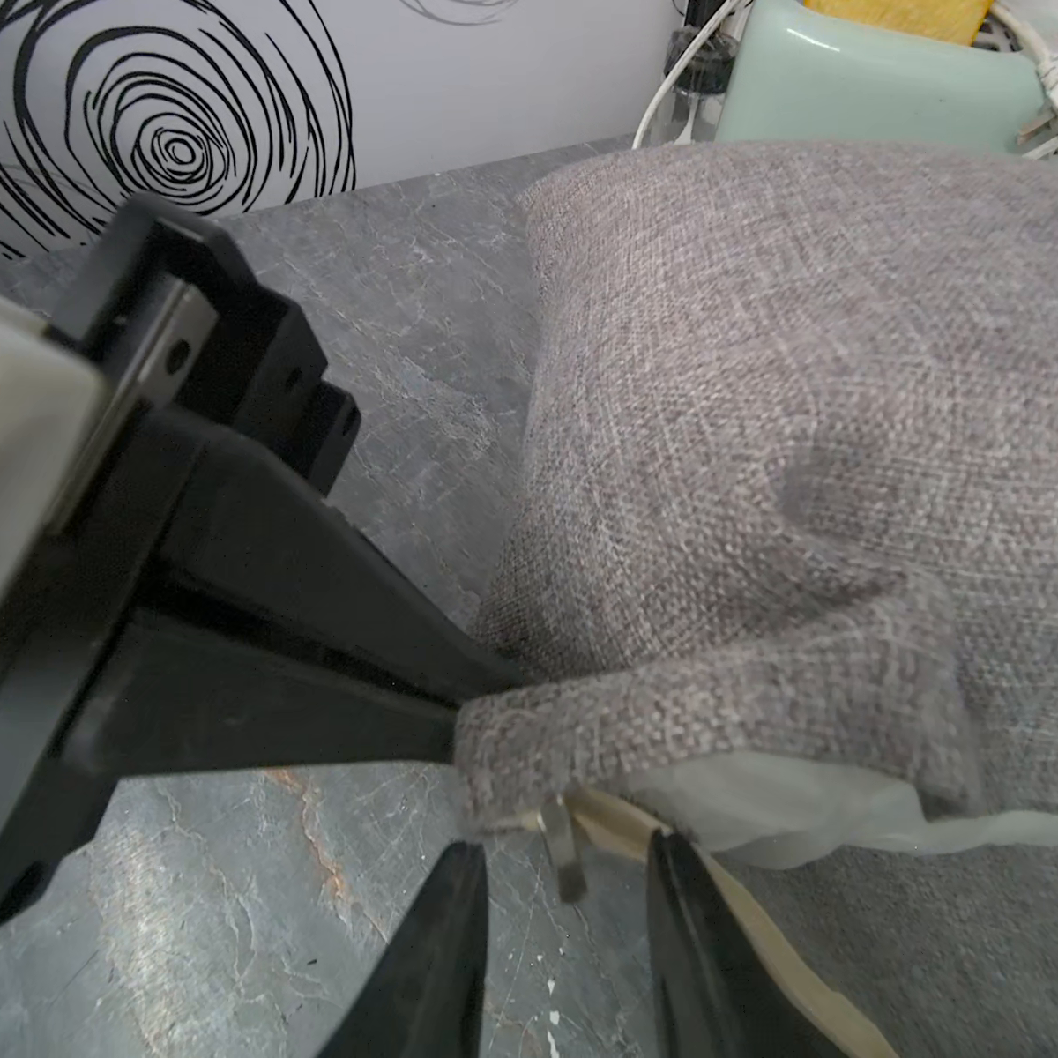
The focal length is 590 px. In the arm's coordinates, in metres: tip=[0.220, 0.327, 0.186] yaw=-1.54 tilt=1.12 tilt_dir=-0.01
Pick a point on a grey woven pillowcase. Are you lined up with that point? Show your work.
Grey woven pillowcase: pixel (973, 509)
Where the gripper would land, going straight down: (527, 956)
Error right in the picture ≈ 0.071 m
Error up in the picture ≈ 0.051 m
Picture right, in the arm's axes = (cos(yaw), sin(yaw)) = (cos(-1.54), sin(-1.54)) = (0.031, -1.000)
Picture up, in the arm's axes = (-sin(yaw), cos(yaw)) = (1.000, 0.031)
Move = error right × picture right + error up × picture up = 0.071 × (0.031, -1.000) + 0.051 × (1.000, 0.031) = (0.053, -0.069) m
Goal = tip + move = (0.220, 0.327) + (0.053, -0.069) = (0.273, 0.258) m
Length of the move = √(0.053² + (-0.069)²) = 0.087 m
Lined up (within 0.02 m)? 0.087 ≥ 0.02, so no
